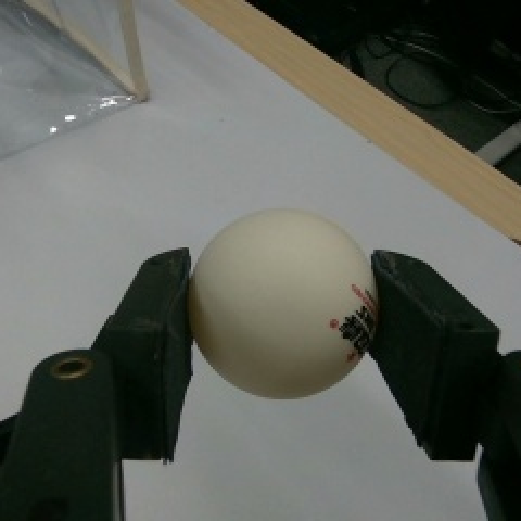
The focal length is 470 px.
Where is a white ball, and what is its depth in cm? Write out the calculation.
Position in the image: (283, 300)
Edge pixels: (189, 303), (378, 303)
Size in the image = 378 − 189 = 189 px
True size ≈ 3.5 cm
Distance from the camera = focal length × true size / size in the image = 470 × 3.5 / 189 = 8.7 cm
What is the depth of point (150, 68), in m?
0.401
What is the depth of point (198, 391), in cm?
24.2
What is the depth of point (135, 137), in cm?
34.6
